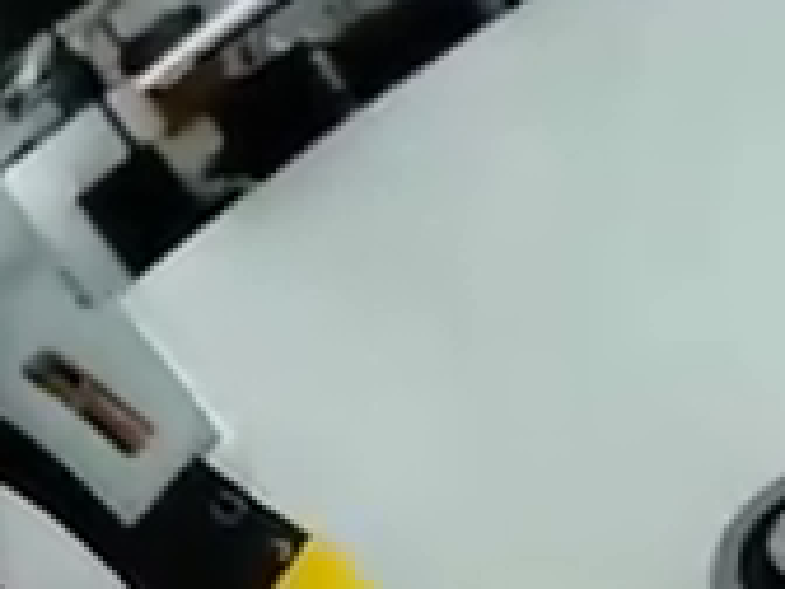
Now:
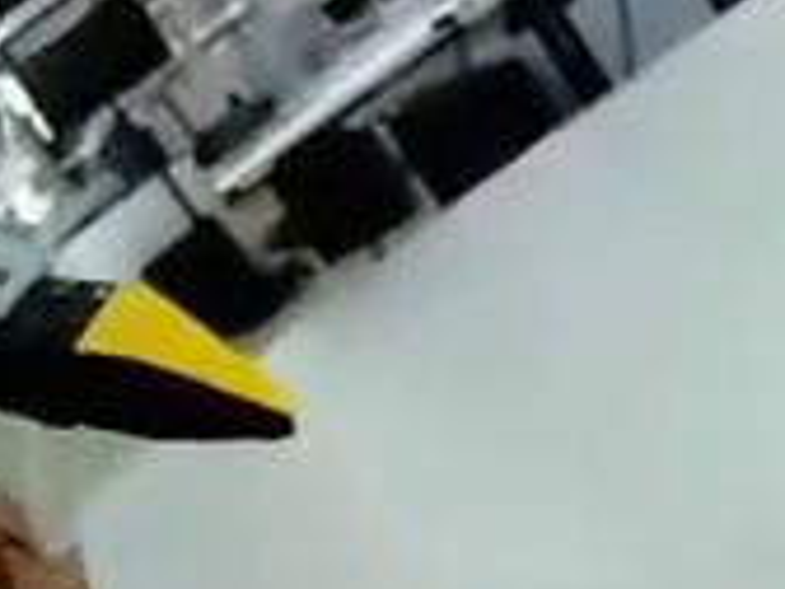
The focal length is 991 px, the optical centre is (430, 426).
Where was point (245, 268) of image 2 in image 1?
[182, 194]
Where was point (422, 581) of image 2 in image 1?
[314, 437]
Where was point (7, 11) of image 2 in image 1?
out of view
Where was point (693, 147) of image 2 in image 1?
[613, 37]
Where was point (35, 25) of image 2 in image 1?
out of view
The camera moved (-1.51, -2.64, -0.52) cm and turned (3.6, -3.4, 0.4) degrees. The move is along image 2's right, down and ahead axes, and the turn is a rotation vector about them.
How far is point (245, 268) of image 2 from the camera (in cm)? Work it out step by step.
Match in image 1: (182, 194)
Lens distortion: too large to triangulate
Depth by eye ~ 304.4 cm
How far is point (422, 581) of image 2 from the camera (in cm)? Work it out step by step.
Match in image 1: (314, 437)
Lens distortion: small
Corrected for the turn = (314, 437) rotated by (-3.6, 3.4, -0.4) degrees = (373, 500)
Disparity in y = 500 - 581 = -81 px
Pixels from centre = 500 - 426 = 74 px
Depth = (focal length * move down - pixels from centre * move ahead) / disparity = (991 * (-2.64) - 74 * (-0.52)) / (-81) = (-2616.24 - (-38.48)) / (-81) = -2577.76 / (-81) = 31.8 cm
